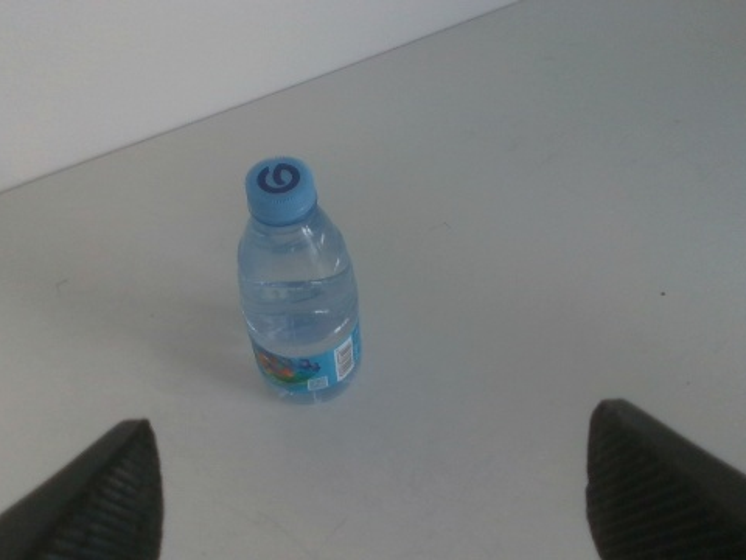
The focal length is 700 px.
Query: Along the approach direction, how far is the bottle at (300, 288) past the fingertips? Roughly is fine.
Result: approx. 23 cm
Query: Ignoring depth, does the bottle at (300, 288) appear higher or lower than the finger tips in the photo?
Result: higher
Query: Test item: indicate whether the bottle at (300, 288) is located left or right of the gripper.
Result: left
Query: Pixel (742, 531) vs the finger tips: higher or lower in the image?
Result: lower
